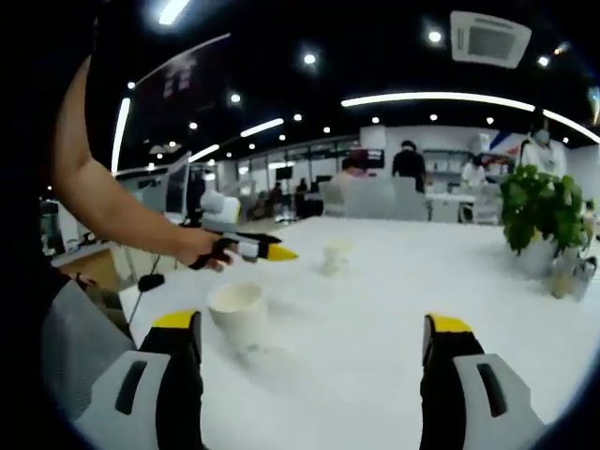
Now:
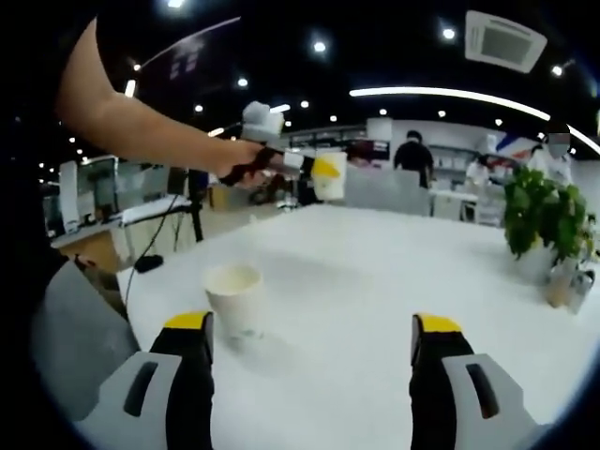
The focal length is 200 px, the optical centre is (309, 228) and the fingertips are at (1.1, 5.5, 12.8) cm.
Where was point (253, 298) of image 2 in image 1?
[257, 313]
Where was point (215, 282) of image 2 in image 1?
[218, 300]
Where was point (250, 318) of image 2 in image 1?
[255, 333]
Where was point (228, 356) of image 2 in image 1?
[234, 370]
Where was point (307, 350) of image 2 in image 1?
[313, 361]
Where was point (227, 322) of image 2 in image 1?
[232, 339]
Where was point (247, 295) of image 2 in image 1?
[250, 311]
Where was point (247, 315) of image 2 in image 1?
[252, 330]
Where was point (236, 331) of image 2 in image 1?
[241, 346]
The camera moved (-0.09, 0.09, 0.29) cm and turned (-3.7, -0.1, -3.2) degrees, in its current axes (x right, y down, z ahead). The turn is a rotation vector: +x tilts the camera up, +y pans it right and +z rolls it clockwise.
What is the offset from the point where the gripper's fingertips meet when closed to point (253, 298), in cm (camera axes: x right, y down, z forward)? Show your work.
In image 1: (257, 313)
Lens distortion: small
With the camera's turn undone = (257, 313) rotated by (3.7, 0.1, 3.2) degrees = (254, 295)
Disparity in y = 295 - 298 = -3 px, too small to triangulate
Depth by eye: about 20.4 cm
Right of the camera: about -6.2 cm
Down from the camera: about 7.7 cm
Offset = (right, down, depth) - fingertips = (-6.2, 7.7, 20.4) - (1.1, 5.5, 12.8) = (-7.3, 2.2, 7.6) cm
Between the fingers? no
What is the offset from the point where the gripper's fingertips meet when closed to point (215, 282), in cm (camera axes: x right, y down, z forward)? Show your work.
In image 1: (218, 300)
Lens distortion: too large to triangulate
Depth by eye: about 22.3 cm
Right of the camera: about -11.8 cm
Down from the camera: about 6.8 cm
Offset = (right, down, depth) - fingertips = (-11.8, 6.8, 22.3) - (1.1, 5.5, 12.8) = (-12.9, 1.3, 9.5) cm
Between the fingers? no
